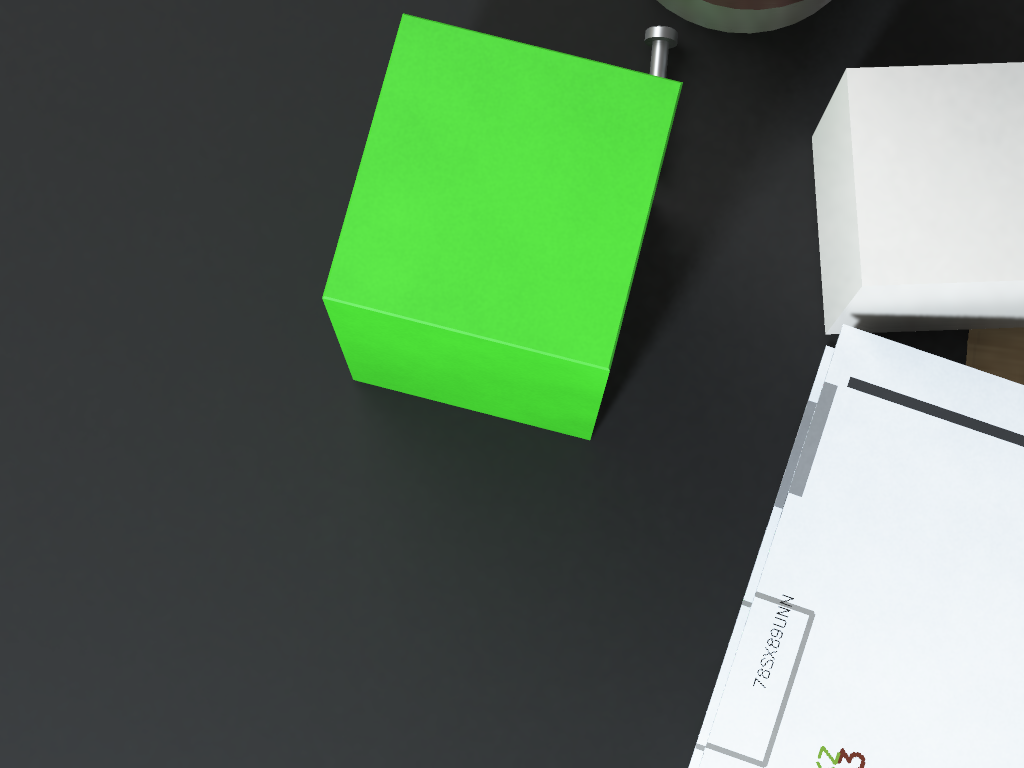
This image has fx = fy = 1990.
Along the camera's viewing axis, the spot at pixel (367, 699) is 0.44 m out.
The distance between the lens and the block near (497, 224) is 0.37 m.
By my estimate, the spot at pixel (837, 544) is 0.42 m from the camera.
The z-distance from the camera to the spot at pixel (983, 121) is 0.41 m.
The picture puts the spot at pixel (500, 25) at a depth of 0.47 m.
